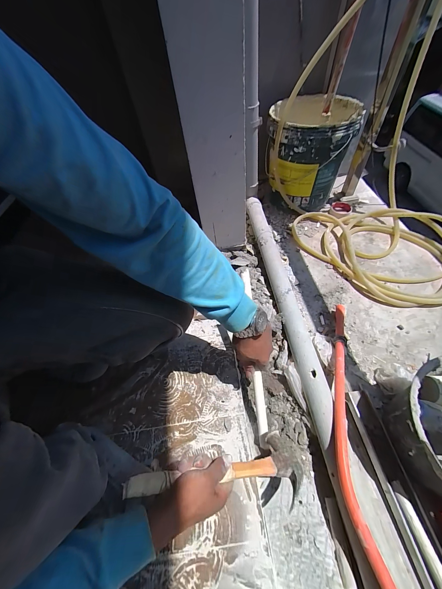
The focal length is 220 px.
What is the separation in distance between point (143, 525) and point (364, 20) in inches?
49.30

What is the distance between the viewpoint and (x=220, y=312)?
14.48 inches

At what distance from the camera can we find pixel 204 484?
0.32 meters

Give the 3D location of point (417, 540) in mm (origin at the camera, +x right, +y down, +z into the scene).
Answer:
(334, 417, 381)

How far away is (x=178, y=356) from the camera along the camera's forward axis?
59.6 cm

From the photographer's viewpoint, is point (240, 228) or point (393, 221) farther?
point (393, 221)

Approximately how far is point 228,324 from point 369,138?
0.93 metres

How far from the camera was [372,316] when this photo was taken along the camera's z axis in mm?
672

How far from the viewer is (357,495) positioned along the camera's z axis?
38.6cm

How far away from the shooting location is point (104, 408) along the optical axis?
0.54 metres

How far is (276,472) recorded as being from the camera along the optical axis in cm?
38.3

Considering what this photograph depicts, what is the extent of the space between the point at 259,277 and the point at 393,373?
0.43 m

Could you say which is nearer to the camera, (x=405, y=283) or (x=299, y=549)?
(x=299, y=549)

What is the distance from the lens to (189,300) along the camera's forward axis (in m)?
0.35

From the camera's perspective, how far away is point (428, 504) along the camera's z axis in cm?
42.9

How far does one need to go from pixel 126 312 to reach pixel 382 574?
1.818ft

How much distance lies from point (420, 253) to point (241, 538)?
37.75 inches

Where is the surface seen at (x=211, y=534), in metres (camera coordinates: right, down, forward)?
(-0.017, 0.432, 0.404)

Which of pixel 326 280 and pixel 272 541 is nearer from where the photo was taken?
pixel 272 541

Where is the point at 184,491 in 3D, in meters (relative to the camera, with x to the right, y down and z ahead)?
(-0.051, 0.271, 0.309)

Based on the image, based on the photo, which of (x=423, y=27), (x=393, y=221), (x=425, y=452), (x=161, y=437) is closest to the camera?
(x=425, y=452)

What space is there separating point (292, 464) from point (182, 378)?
292 mm

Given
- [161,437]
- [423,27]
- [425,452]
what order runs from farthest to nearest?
[423,27] → [161,437] → [425,452]
